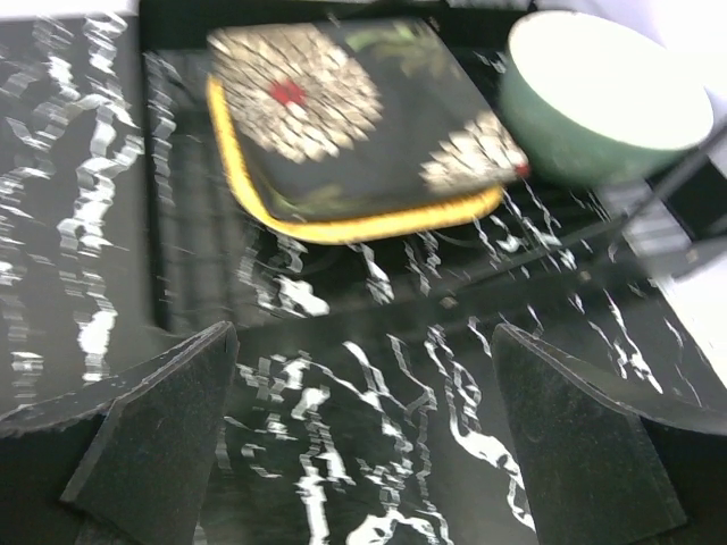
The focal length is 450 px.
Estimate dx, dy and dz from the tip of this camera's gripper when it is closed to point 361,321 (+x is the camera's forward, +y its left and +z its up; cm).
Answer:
(9.6, 0.2, -0.5)

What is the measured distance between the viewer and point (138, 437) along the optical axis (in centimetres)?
8.7

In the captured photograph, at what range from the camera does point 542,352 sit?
0.376ft

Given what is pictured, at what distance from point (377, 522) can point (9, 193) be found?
0.330m

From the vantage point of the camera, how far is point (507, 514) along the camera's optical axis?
242 mm

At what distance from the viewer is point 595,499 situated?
8.3 centimetres

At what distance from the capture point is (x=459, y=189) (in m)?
0.300

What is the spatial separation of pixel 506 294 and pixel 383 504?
0.138 m

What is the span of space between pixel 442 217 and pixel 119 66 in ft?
1.066

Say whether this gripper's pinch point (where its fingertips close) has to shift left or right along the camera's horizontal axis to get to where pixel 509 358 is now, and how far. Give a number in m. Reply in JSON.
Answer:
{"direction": "right", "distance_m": 0.044}

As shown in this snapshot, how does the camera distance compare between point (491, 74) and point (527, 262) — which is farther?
point (491, 74)

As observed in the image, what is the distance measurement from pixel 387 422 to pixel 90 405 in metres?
0.198

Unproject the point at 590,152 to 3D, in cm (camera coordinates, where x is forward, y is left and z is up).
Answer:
(30.8, -15.5, 8.7)

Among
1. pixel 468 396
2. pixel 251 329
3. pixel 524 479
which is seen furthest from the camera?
pixel 468 396

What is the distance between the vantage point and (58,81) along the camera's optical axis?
14.76 inches

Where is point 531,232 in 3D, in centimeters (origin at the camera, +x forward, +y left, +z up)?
(34.5, -12.7, 3.5)

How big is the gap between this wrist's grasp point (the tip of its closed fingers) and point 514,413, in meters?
0.053

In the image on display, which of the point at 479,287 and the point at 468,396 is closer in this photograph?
the point at 479,287

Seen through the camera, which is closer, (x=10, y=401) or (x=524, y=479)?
(x=524, y=479)

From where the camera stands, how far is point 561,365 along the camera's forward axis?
105mm

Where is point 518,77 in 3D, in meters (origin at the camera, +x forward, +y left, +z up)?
(0.316, -0.108, 0.143)

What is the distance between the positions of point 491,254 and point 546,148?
0.090 metres

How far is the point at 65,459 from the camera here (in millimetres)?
66

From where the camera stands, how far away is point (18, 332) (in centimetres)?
26.3

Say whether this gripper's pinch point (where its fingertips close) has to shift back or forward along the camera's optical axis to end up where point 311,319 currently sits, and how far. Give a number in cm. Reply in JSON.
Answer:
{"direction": "forward", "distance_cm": 7.7}

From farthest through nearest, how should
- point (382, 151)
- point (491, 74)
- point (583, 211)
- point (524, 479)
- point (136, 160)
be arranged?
point (491, 74) → point (583, 211) → point (136, 160) → point (382, 151) → point (524, 479)

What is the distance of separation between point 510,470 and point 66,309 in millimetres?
285
